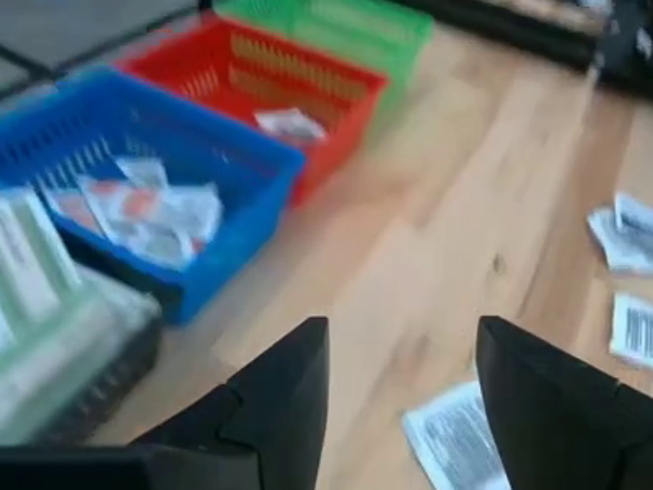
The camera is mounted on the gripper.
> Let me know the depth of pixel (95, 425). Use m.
0.227 metres
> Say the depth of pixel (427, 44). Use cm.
54.4 centimetres
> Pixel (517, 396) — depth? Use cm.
8.3 centimetres
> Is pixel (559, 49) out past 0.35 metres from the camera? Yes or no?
Yes
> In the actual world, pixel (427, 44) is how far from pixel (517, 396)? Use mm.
521 millimetres
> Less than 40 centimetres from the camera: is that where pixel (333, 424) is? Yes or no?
Yes
